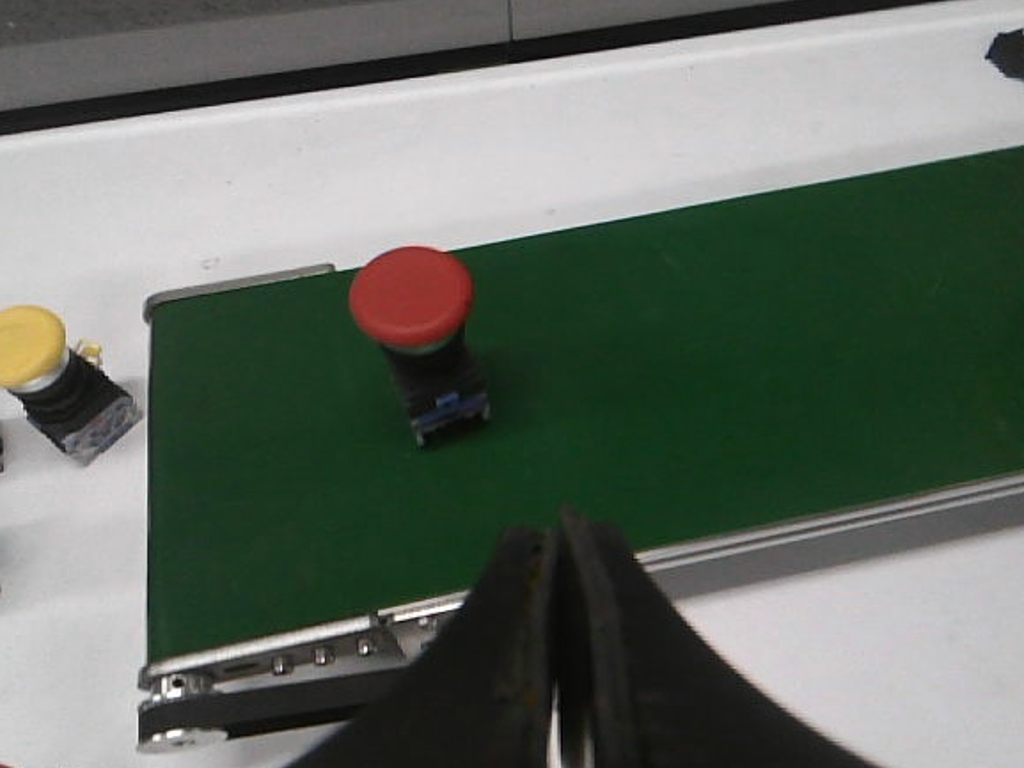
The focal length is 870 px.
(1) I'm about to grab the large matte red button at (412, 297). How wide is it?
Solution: 37 millimeters or so.
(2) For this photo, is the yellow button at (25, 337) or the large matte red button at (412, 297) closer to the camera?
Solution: The large matte red button sits closer.
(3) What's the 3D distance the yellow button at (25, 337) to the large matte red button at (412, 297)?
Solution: Around 185 millimeters, point to point.
